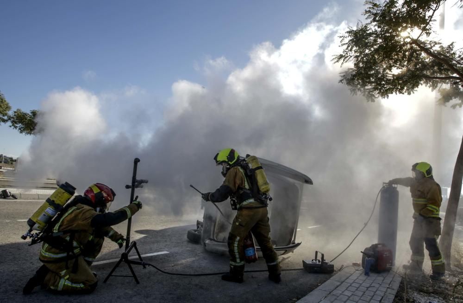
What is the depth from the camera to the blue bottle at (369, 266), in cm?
488.9
